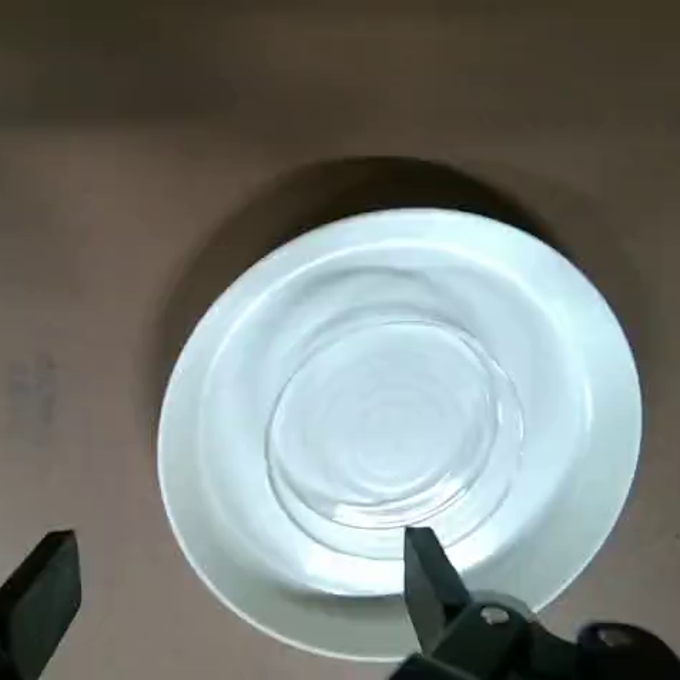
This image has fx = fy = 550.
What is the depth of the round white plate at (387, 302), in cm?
20.8
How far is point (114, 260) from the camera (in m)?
0.21
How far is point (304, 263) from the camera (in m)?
0.20
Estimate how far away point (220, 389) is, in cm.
21.4
